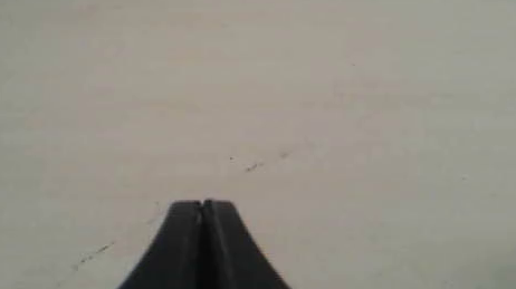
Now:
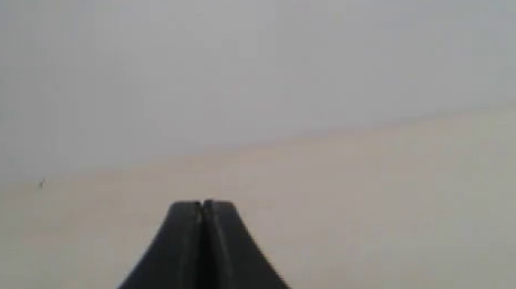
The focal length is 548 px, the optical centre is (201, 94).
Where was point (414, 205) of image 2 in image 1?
[450, 43]
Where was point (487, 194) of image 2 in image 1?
out of view
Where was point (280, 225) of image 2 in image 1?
[305, 50]
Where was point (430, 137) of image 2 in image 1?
out of view
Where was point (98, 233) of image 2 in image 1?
[116, 39]
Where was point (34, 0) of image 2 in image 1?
out of view
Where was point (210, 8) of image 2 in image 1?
out of view
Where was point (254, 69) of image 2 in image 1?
out of view
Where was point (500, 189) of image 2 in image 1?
out of view
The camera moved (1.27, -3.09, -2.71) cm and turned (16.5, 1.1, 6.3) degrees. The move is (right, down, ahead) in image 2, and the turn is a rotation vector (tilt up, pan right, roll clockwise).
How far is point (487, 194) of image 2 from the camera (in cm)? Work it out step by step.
Match in image 1: out of view, so can't triangulate
Depth by eye: about 51.0 cm
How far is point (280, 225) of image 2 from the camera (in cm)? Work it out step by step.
Match in image 1: (305, 50)
Lens distortion: small
With the camera's turn undone = (305, 50) rotated by (-16.5, -1.1, -6.3) degrees = (299, 198)
Parallax in y = 198 - 225 = -27 px
Pixels from centre = 198 - 94 = 104 px
Depth = (focal length * move down - pixels from centre * move ahead) / parallax = (548 * (-3.09) - 104 * (-2.71)) / (-27) = (-1693.32 - (-281.84)) / (-27) = -1411.48 / (-27) = 52.3 cm
